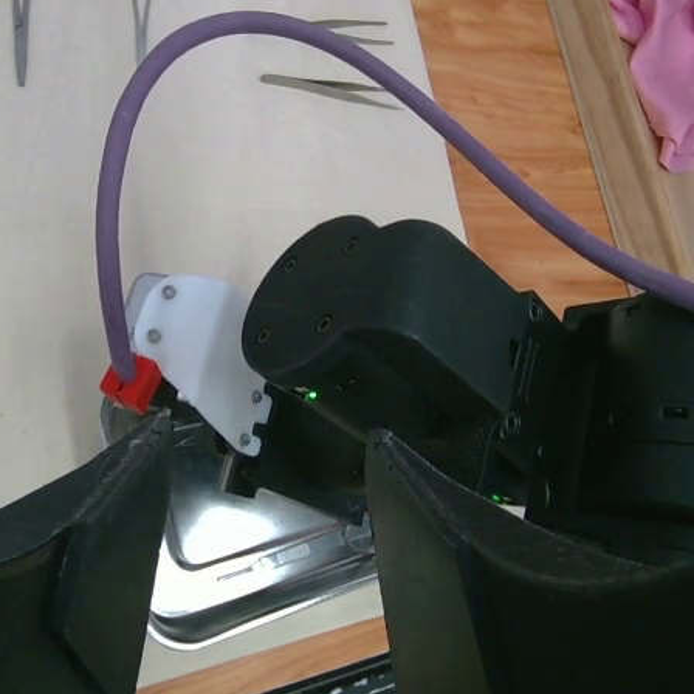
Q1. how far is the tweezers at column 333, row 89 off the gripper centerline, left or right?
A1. right by 1.8 inches

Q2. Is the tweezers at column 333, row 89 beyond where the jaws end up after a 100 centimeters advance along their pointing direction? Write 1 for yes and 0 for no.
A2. 0

